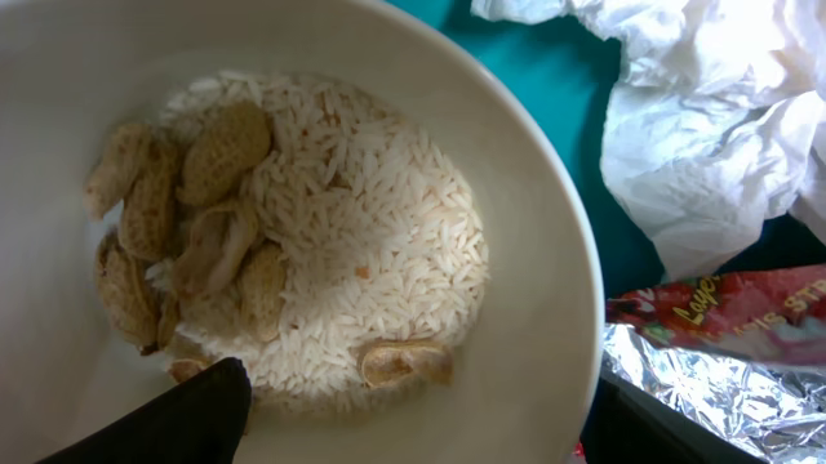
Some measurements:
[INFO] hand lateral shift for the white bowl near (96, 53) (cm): left by 5.1
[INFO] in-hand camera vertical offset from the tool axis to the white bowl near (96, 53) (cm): up by 6.9
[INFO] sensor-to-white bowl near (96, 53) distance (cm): 6.7
